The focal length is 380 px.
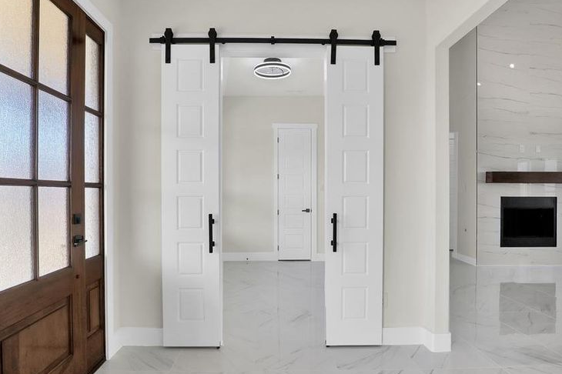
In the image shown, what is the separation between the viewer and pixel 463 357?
2822 mm

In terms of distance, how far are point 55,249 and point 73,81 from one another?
1.04 meters

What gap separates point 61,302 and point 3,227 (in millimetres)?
674

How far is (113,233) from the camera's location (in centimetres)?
283

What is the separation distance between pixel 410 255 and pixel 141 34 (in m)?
2.78

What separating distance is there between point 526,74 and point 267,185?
180 inches

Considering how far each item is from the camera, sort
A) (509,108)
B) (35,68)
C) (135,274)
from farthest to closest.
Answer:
(509,108) > (135,274) > (35,68)

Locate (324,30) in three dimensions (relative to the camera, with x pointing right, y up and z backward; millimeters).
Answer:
(344, 1246, -3091)

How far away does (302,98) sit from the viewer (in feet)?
22.5

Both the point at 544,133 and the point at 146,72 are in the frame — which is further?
the point at 544,133

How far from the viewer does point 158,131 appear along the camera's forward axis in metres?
3.00

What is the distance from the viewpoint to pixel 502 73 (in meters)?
6.24

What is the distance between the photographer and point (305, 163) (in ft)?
22.5

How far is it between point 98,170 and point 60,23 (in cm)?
96

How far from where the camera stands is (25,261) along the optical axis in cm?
189

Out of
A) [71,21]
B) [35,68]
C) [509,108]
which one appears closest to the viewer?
[35,68]

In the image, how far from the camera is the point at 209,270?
116 inches

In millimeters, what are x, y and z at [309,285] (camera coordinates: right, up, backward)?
(376, -1328, -5091)

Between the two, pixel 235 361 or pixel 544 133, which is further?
pixel 544 133

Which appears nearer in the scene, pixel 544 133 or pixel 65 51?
pixel 65 51

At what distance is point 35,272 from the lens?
1959 millimetres

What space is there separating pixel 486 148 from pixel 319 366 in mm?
5091

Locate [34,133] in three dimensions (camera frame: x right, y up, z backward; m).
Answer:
(-1.29, 0.28, -1.96)
